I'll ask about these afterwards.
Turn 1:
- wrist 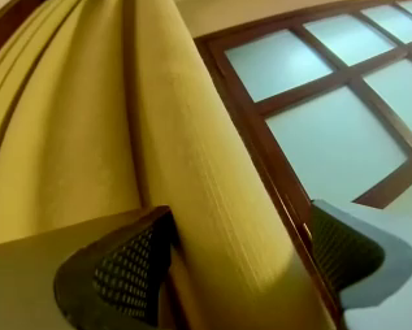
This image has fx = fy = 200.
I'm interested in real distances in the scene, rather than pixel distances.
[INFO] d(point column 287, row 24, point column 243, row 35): 161 mm.
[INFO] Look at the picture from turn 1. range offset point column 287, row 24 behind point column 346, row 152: 155 mm.
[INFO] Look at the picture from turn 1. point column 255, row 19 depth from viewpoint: 509 mm.
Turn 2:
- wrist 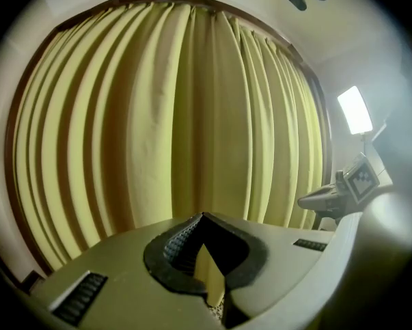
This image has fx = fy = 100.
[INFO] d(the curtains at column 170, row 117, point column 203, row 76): 277 mm.
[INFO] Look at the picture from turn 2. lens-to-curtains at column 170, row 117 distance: 290 mm.
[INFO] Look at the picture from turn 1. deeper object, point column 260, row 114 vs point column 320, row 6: Point column 320, row 6.
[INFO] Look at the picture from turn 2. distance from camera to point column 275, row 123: 543 mm.
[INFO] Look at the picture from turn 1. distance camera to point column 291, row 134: 355 mm.
